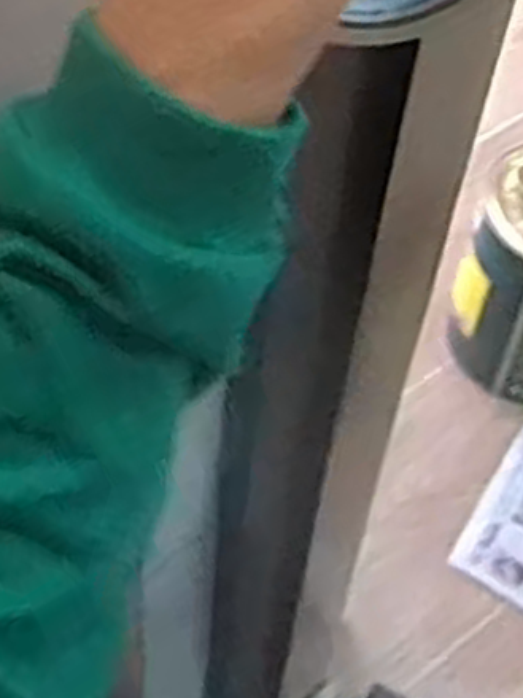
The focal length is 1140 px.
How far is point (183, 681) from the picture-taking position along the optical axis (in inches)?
37.02

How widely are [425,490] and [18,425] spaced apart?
0.882 m

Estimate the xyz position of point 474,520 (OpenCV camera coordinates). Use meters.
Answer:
(0.192, 0.152, 1.100)

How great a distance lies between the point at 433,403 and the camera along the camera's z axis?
3.781ft

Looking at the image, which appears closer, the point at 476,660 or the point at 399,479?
the point at 476,660

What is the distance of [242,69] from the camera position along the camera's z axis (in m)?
0.229

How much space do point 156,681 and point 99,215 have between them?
0.736 meters

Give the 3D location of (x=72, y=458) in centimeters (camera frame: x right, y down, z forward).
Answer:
(-4.3, 2.4, 25.9)

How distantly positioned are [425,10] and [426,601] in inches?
31.24

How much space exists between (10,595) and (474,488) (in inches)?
35.07

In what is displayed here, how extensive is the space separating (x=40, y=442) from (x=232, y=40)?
0.324 ft

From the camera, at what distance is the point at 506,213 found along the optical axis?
41.48 inches

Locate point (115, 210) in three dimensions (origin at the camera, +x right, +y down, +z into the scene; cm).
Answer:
(-3.1, -2.9, 23.5)

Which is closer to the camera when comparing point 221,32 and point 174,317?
point 221,32

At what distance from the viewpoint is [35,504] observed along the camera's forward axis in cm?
26.1

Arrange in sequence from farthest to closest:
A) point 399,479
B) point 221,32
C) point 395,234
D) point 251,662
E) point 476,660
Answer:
point 399,479 → point 476,660 → point 251,662 → point 395,234 → point 221,32

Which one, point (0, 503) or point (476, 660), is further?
point (476, 660)

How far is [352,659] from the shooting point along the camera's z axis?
3.306 feet

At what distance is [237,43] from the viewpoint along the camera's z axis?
0.226 m

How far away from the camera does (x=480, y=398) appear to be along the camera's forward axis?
116.1cm

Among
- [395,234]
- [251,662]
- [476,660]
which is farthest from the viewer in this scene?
[476,660]

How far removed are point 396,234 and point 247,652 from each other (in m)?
0.385

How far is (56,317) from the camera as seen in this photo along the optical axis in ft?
0.811
